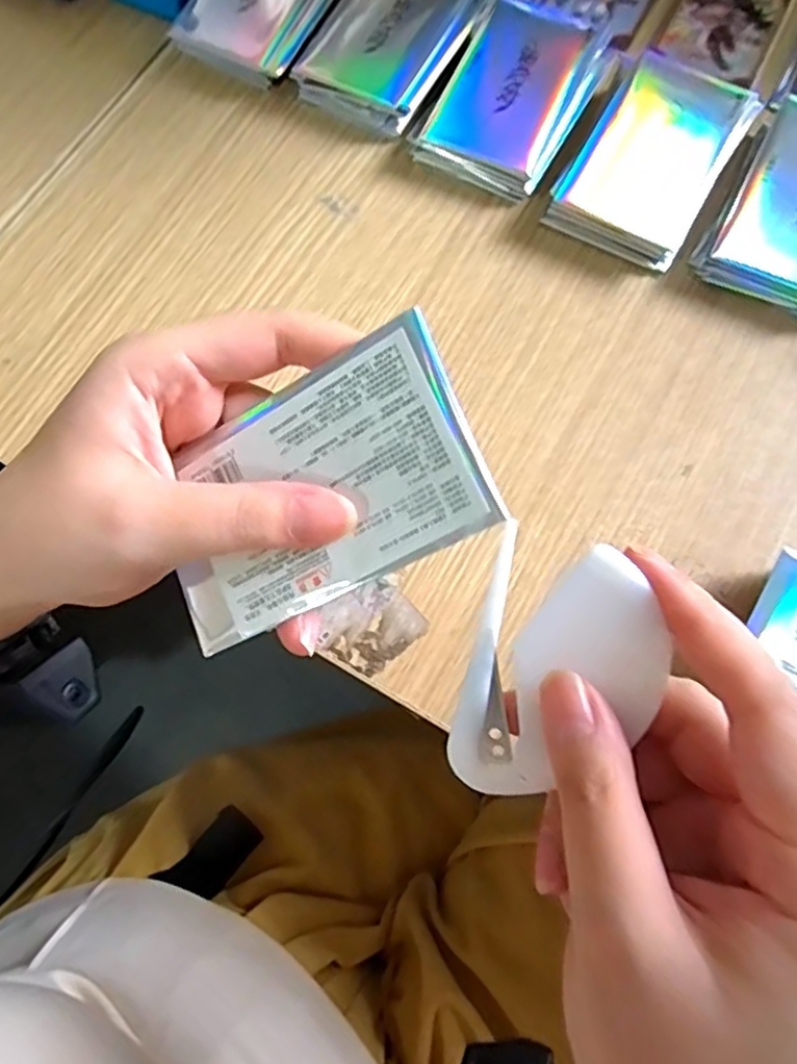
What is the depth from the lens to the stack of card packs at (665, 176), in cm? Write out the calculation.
Opposite edges: (701, 74), (599, 248)
Actual span parallel to the image plane: about 9.6 cm
Span in the image = sqrt((701 - 599)^2 + (248 - 74)^2) = 202 px
Focal length: about 670 px
Distance = focal length * actual span / span in the image = 670 * 9.6 / 202 = 31.8 cm
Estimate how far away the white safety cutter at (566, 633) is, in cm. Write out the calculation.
Opposite edges: (602, 544), (534, 794)
Actual span parallel to the image plane: about 6.5 cm
Span in the image = sqrt((602 - 534)^2 + (794 - 544)^2) = 259 px
Distance = focal length * actual span / span in the image = 670 * 6.5 / 259 = 16.8 cm
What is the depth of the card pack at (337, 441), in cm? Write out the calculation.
Opposite edges: (178, 575), (474, 438)
Actual span parallel to the image plane: about 8.8 cm
Span in the image = sqrt((474 - 178)^2 + (575 - 438)^2) = 326 px
Distance = focal length * actual span / span in the image = 670 * 8.8 / 326 = 18.1 cm
